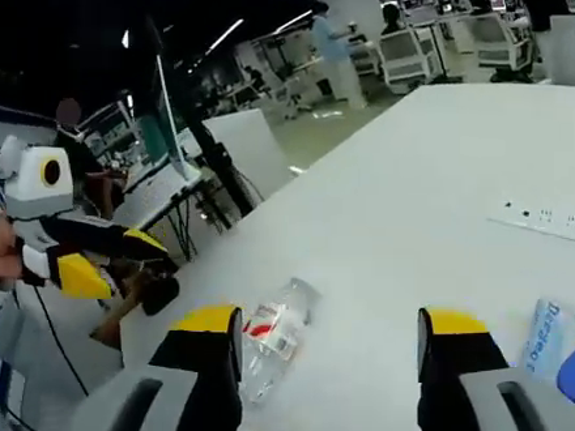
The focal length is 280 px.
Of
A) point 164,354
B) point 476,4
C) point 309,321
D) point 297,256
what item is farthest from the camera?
point 476,4

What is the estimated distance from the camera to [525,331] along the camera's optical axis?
0.566 ft

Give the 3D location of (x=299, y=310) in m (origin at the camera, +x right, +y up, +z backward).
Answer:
(0.012, -0.108, -0.303)

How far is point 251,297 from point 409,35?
2.75m

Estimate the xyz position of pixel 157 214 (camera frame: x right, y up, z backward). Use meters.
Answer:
(-0.252, -0.004, -0.493)

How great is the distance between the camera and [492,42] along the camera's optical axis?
1552mm

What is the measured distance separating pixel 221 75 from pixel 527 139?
5481 millimetres

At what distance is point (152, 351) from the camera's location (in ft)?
1.30

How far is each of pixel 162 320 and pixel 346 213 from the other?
0.39 metres

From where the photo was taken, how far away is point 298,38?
4.44m

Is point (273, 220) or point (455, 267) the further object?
point (273, 220)

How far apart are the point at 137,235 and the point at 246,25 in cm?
564.9

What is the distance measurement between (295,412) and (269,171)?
6.241 feet

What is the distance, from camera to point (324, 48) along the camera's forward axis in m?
3.40

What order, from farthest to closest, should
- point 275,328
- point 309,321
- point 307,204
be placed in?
point 307,204, point 309,321, point 275,328

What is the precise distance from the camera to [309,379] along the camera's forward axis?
0.859 feet

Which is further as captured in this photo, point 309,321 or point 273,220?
point 273,220

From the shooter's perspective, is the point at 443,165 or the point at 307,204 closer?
the point at 443,165

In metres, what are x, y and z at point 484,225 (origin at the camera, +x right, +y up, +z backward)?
(0.256, -0.019, -0.298)

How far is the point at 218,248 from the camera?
1.879 ft

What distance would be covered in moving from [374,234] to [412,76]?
268.7cm

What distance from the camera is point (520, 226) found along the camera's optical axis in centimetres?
25.9

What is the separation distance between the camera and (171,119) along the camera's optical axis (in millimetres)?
448
